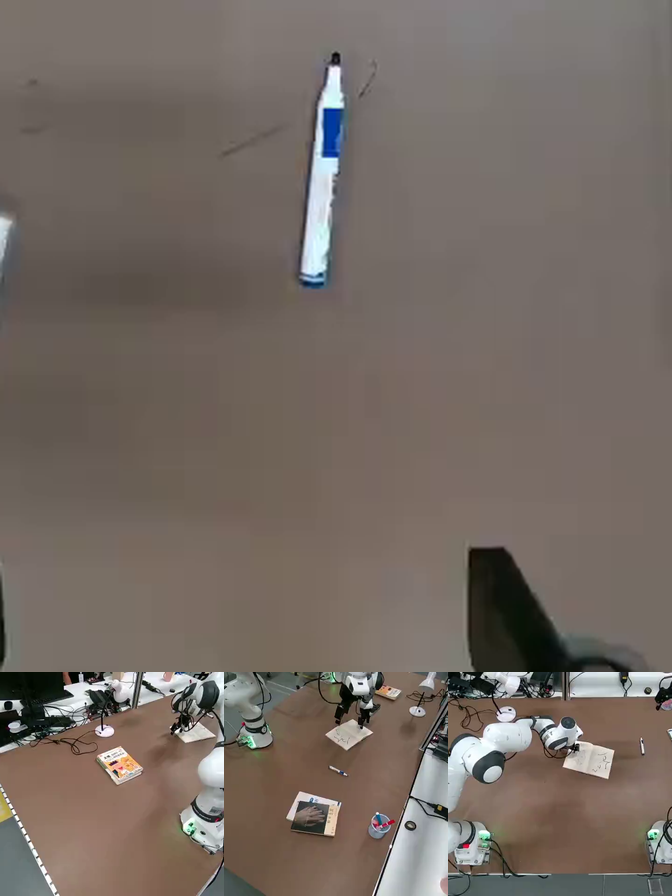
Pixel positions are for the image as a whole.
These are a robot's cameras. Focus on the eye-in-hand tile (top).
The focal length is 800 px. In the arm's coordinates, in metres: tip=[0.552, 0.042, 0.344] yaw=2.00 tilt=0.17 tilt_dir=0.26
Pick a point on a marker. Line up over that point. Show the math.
Marker: pixel (320, 181)
Spot straight below the gripper: (288, 208)
Gap right in the picture ≈ 0.019 m
Gap up in the picture ≈ 0.018 m
Picture right, in the arm's axes = (cos(yaw), sin(yaw)) = (cos(2.00), sin(2.00)) = (-0.416, 0.909)
Picture up, in the arm's axes = (-sin(yaw), cos(yaw)) = (-0.909, -0.416)
Move = gap right * picture right + gap up * picture up = 0.019 * (-0.416, 0.909) + 0.018 * (-0.909, -0.416) = (-0.024, 0.010) m
Target = tip + move = (0.552, 0.042) + (-0.024, 0.010) = (0.528, 0.052) m
Distance to move = sqrt((-0.024)^2 + 0.010^2) = 0.026 m
Lined up to begin with (within 0.02 m)? 0.026 >= 0.02, so no
